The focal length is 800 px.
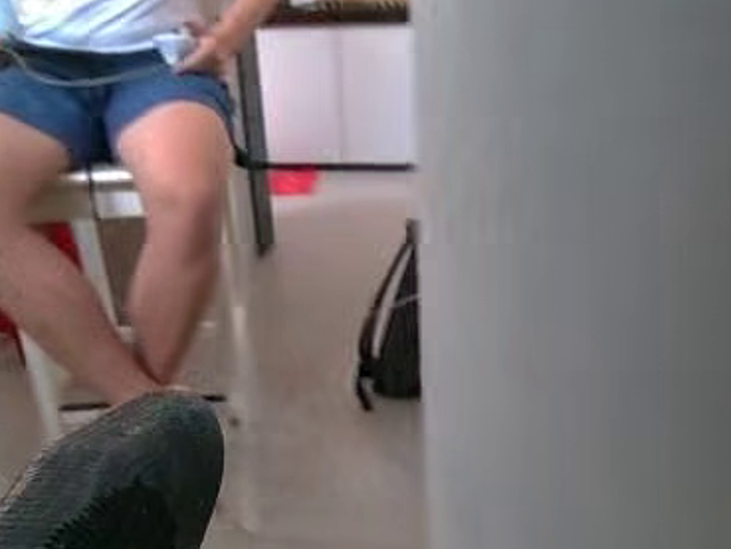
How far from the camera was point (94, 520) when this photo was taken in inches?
2.75

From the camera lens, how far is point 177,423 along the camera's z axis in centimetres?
7.7

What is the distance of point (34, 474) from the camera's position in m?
0.076

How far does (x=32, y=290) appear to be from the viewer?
1216 millimetres

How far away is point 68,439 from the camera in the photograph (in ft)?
0.278

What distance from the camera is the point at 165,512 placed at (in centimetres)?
7.4

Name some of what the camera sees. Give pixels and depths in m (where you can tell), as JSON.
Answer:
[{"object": "leg", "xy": [724, 341]}, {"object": "seated person", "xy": [111, 123], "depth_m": 1.283}]

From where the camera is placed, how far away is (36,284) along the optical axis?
1.218 meters
